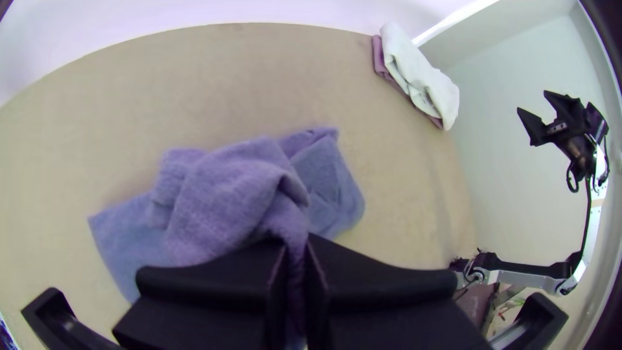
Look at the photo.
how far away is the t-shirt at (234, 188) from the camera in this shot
0.086 m

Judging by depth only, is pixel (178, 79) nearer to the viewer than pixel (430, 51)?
Yes

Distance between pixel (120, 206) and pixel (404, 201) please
0.463 m

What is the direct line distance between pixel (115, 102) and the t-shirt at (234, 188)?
0.260 m

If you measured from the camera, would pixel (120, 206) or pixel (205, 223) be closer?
Pixel (205, 223)

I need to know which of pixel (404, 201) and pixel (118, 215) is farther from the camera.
Pixel (404, 201)

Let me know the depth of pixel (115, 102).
0.204 m

